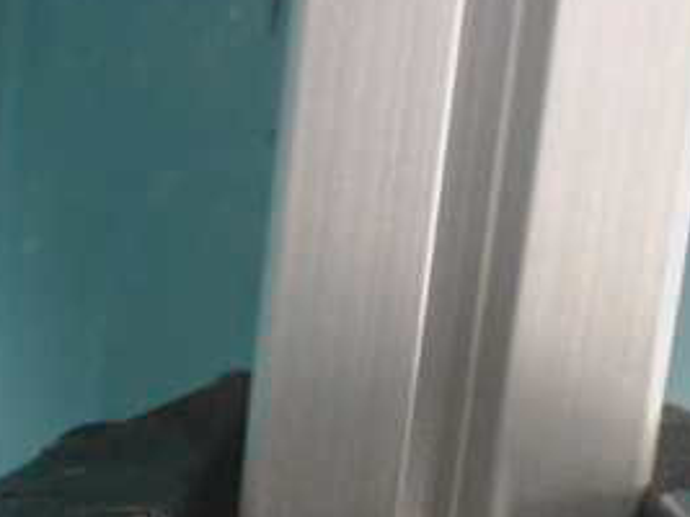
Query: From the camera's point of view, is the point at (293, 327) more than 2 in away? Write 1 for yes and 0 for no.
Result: 1
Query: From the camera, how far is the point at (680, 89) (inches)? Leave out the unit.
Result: 4.5
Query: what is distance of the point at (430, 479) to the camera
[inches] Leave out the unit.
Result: 4.7
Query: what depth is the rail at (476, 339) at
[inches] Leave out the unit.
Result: 4.6
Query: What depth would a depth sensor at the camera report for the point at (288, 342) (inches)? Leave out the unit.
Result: 4.6
